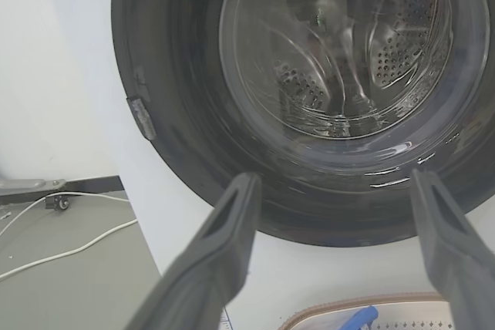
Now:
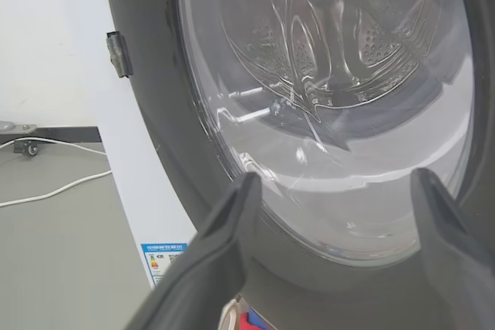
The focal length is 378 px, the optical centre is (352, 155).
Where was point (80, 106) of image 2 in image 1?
[105, 156]
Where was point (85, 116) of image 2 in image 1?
[108, 166]
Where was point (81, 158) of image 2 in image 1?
[109, 207]
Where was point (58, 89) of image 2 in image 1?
[83, 143]
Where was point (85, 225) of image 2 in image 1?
[119, 275]
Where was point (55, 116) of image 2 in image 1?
[83, 168]
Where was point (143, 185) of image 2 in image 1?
[171, 237]
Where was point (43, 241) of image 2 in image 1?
[80, 296]
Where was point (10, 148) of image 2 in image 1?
[42, 204]
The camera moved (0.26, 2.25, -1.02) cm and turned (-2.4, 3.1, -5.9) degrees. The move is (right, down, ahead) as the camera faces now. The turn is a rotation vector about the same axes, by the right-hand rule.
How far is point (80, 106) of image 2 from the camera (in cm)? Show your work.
In image 1: (105, 156)
Lens distortion: small
Without the rotation = (105, 156) rotated by (2.4, -3.1, 5.9) degrees = (76, 112)
Disparity in y = 112 − 106 = 6 px, too small to triangulate
Depth ≈ 103.5 cm
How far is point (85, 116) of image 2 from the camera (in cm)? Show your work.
In image 1: (108, 166)
Lens distortion: small
Without the rotation = (108, 166) rotated by (2.4, -3.1, 5.9) degrees = (79, 123)
Disparity in y = 123 − 116 = 7 px, too small to triangulate
Depth ≈ 105.2 cm
